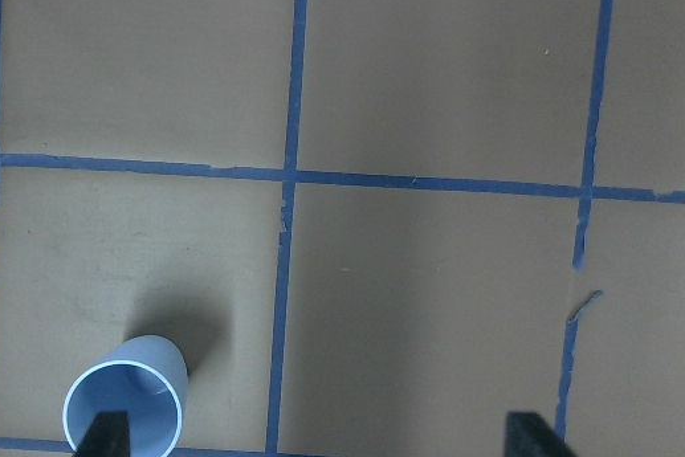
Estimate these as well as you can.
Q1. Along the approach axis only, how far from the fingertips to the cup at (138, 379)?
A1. About 337 mm.

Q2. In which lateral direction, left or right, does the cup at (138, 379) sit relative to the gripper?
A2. Left.

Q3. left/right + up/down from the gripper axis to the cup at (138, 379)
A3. Left 120 mm, down 125 mm.

